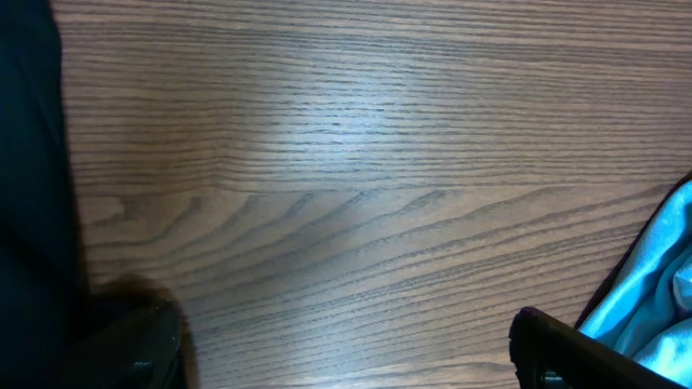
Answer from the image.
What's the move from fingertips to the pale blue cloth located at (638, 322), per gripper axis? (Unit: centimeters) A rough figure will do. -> 22 cm right, 13 cm down and 13 cm forward in the gripper frame.
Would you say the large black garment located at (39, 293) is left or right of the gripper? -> Left, no doubt.
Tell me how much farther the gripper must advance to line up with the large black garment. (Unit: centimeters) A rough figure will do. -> That'd be 5 cm.
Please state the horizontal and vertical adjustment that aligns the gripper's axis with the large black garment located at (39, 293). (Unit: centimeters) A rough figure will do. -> The alignment correction needed for the large black garment located at (39, 293) in the gripper's own frame is 14 cm left and 4 cm down.
